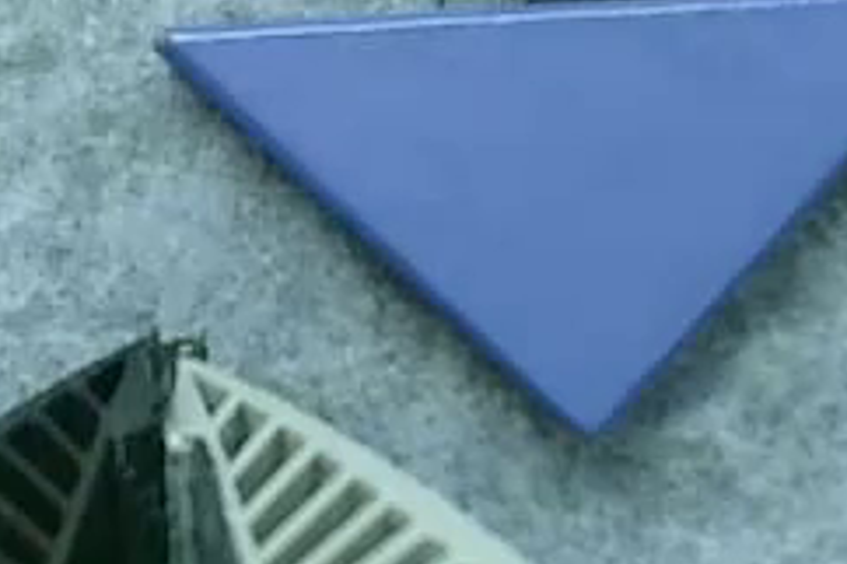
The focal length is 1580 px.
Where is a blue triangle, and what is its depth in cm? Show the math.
Location: (572, 169)
Edges: (578, 3), (605, 426)
Span in the image = sqrt((605 - 578)^2 + (426 - 3)^2) = 424 px
Real span ≈ 3.1 cm
Distance = focal length * real span / span in the image = 1580 * 3.1 / 424 = 11.6 cm
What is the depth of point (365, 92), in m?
0.118
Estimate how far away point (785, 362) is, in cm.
12.3
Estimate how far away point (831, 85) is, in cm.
11.5
